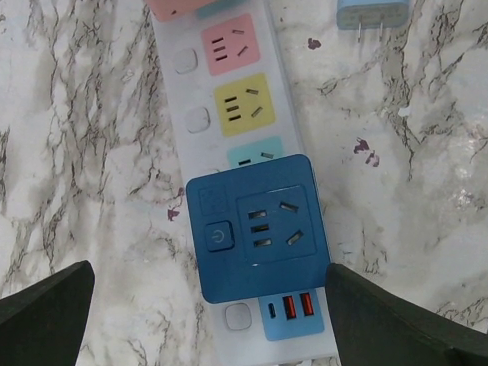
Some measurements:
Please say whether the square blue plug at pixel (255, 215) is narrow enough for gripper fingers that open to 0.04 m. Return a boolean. False
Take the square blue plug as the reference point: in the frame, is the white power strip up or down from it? Up.
